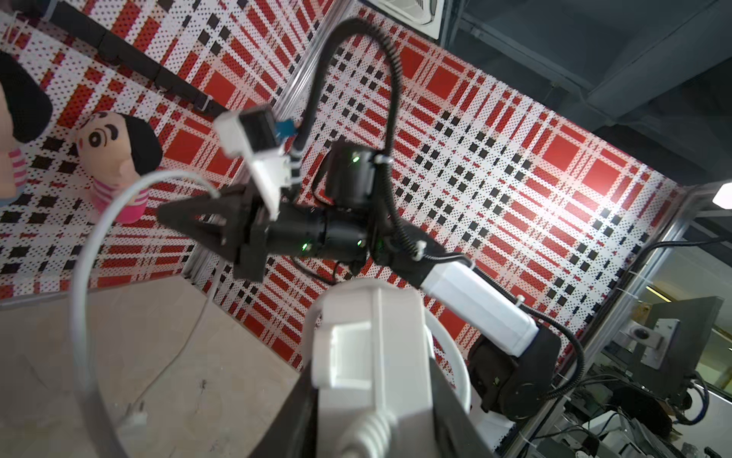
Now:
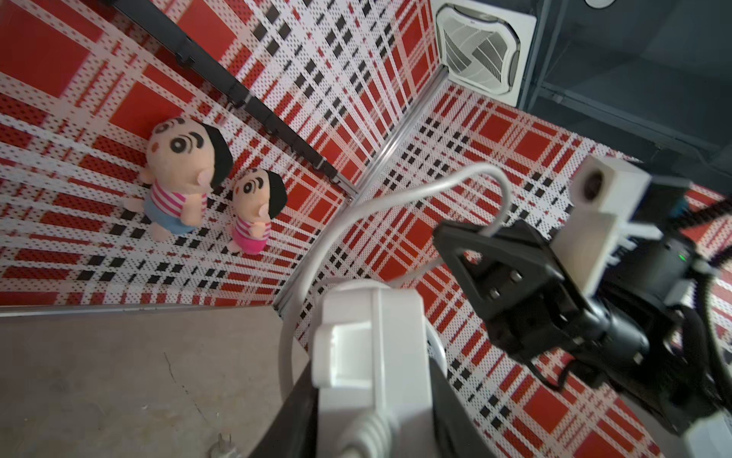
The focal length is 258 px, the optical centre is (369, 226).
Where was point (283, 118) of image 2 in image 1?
[131, 40]
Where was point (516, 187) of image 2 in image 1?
[427, 127]
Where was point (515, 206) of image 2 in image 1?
[427, 147]
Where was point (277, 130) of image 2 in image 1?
[119, 57]
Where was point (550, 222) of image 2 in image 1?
[457, 161]
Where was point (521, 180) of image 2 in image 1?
[433, 119]
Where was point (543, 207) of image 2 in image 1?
[451, 146]
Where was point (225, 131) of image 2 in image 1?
[34, 56]
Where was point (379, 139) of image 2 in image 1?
[283, 73]
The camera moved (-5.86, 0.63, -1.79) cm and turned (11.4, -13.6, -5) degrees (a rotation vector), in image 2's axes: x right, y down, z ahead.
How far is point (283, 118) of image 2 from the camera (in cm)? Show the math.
Match in image 1: (131, 40)
Lens distortion: small, but non-square pixels can throw off triangulation
Depth by eye ≈ 55.5 cm
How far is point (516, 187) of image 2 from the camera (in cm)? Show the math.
Match in image 1: (427, 127)
Lens distortion: small
With the camera's turn undone = (427, 127) rotated by (-11.4, 13.6, 5) degrees = (498, 185)
Shift in x = 498 - 516 = -18 px
Pixels from centre = 498 - 369 = 129 px
Depth = (focal length * move right - pixels from centre * move ahead) / shift = (258 * (-5.86) - 129 * (-1.79)) / (-18) = (-1511.88 - (-230.91)) / (-18) = -1280.97 / (-18) = 71.2 cm
